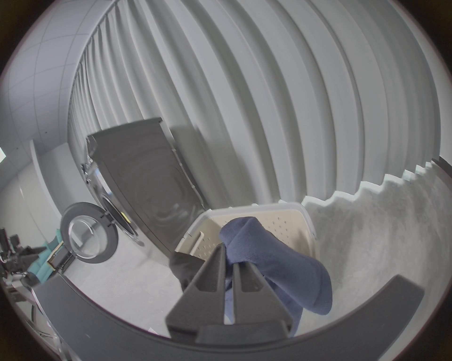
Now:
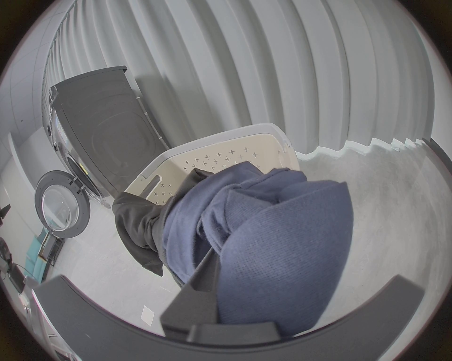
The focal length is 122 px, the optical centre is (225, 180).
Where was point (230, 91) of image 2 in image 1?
[257, 149]
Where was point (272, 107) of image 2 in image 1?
[294, 162]
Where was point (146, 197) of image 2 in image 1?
[191, 253]
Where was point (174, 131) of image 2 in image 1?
[204, 178]
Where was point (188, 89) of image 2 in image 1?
[218, 144]
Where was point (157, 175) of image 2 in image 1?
[199, 232]
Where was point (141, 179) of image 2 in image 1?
[188, 238]
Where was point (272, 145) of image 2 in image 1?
[300, 220]
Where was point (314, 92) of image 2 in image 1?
[332, 146]
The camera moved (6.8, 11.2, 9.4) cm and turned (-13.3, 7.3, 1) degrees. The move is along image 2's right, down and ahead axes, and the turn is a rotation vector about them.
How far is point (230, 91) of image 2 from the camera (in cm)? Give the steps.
In image 1: (257, 149)
Lens distortion: too large to triangulate
Depth by eye ≈ 51.3 cm
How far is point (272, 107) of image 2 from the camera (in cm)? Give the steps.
In image 1: (294, 162)
Lens distortion: too large to triangulate
Depth by eye ≈ 52.7 cm
